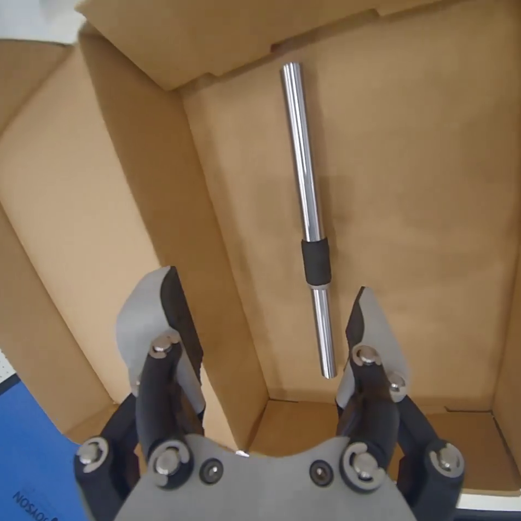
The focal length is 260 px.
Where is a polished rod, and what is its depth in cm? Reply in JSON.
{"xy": [310, 219], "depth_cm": 17.0}
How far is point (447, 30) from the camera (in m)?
0.119
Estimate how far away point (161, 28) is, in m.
0.126
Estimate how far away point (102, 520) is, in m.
0.062
